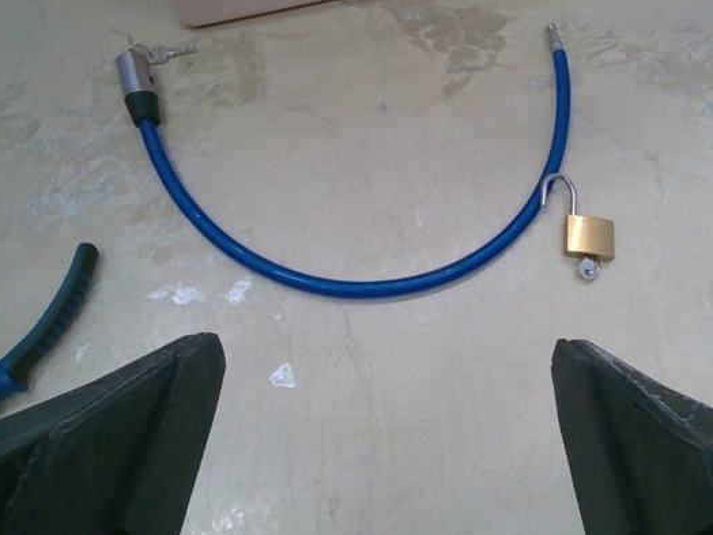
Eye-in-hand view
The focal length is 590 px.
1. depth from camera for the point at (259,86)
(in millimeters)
493
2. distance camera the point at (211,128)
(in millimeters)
476
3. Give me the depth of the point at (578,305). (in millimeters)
415
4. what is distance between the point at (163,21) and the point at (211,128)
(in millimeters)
125
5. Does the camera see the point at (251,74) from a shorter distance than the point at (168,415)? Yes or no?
No.
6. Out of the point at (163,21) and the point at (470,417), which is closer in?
point at (470,417)
